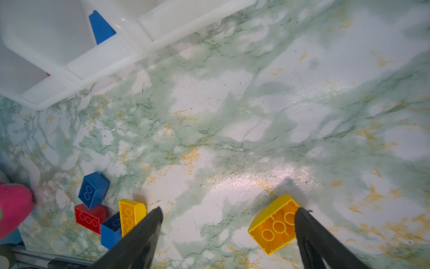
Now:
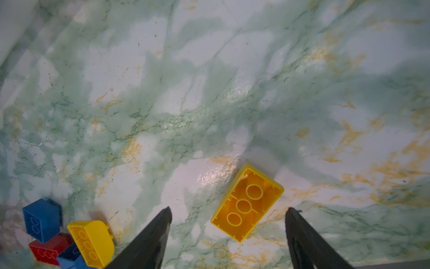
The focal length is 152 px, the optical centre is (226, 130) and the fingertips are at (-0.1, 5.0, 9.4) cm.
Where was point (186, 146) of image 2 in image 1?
[238, 166]
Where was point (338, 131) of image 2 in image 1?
[364, 190]
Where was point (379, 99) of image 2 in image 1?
[401, 176]
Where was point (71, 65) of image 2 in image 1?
[164, 82]
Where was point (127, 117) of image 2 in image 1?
[196, 131]
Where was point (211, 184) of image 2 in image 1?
[250, 201]
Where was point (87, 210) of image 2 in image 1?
[132, 192]
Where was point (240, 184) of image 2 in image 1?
[281, 209]
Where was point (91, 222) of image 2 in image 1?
[138, 203]
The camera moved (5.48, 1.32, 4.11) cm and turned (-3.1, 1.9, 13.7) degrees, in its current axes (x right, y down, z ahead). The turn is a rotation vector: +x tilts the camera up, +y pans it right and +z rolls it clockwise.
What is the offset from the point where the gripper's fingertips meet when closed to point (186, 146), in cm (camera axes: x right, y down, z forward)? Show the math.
Match in image 1: (238, 166)
Lens distortion: small
With the camera's turn undone = (238, 166) rotated by (3.1, -1.9, -13.7) degrees = (240, 154)
Shift in x = 240 - 186 = 54 px
Pixels from centre = 240 - 226 = 14 px
Depth = (focal length · move right - pixels from centre · move ahead) / shift = (152 · 5.48 - 14 · 4.11) / 54 = (832.96 - 57.54) / 54 = 775.42 / 54 = 14.4 cm
Right of the camera = (x - centre x) · depth / focal length = (186 - 226) · 14.4 / 152 = -3.8 cm
Down from the camera = (y - centre y) · depth / focal length = (146 - 130) · 14.4 / 152 = 1.5 cm
Offset = (right, down, depth) - fingertips = (-3.8, 1.5, 14.4) - (-0.1, 5.0, 9.4) = (-3.7, -3.5, 5.0) cm
Between the fingers? no
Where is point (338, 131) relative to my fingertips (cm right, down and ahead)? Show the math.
Match in image 1: (364, 190)
Lens distortion: small
With the camera's turn undone = (364, 190) rotated by (3.1, -1.9, -13.7) degrees = (362, 147)
Shift in x = 362 - 338 = 24 px
Pixels from centre = 362 - 226 = 136 px
Depth = (focal length · move right - pixels from centre · move ahead) / shift = (152 · 5.48 - 136 · 4.11) / 24 = (832.96 - 558.96) / 24 = 274 / 24 = 11.4 cm
Right of the camera = (x - centre x) · depth / focal length = (338 - 226) · 11.4 / 152 = 8.4 cm
Down from the camera = (y - centre y) · depth / focal length = (131 - 130) · 11.4 / 152 = 0.1 cm
Offset = (right, down, depth) - fingertips = (8.4, 0.1, 11.4) - (-0.1, 5.0, 9.4) = (8.5, -4.9, 2.0) cm
Between the fingers? no
